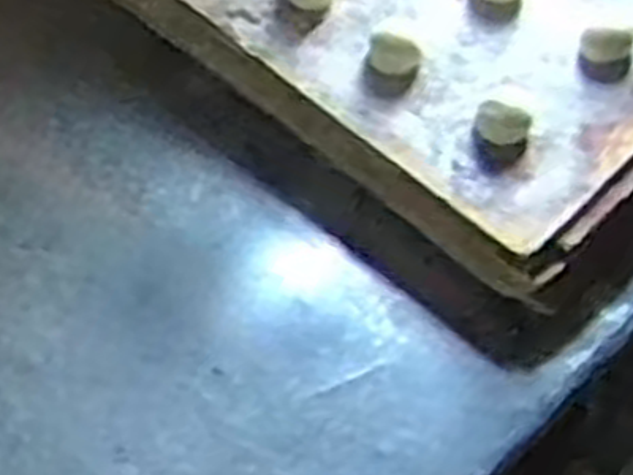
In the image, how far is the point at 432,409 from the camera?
68.5 cm

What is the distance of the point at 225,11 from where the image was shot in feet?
2.51

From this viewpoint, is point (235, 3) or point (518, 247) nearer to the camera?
point (518, 247)

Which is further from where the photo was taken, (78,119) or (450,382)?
(78,119)

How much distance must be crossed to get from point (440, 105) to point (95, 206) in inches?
8.45

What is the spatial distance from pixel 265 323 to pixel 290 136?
13.4 cm

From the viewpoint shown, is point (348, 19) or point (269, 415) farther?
point (348, 19)

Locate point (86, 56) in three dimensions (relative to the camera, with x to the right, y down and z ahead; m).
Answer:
(-0.151, -0.119, 0.816)

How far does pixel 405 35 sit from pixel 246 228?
15.0 centimetres

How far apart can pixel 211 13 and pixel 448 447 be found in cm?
30.1

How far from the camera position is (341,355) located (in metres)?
0.70

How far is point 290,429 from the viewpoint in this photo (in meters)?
0.67

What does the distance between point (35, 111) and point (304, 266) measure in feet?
0.68

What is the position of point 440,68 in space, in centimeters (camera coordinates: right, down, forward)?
(7.4, -10.1, 74.8)

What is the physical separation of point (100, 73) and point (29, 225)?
4.91 inches

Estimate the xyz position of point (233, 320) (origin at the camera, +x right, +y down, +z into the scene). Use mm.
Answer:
(-47, 47, 710)

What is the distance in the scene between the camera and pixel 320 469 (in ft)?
2.17

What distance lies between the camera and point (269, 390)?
0.69 meters

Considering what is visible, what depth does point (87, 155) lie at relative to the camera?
0.77 meters

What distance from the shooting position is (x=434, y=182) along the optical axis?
2.338ft

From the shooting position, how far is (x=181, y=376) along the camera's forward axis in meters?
0.69
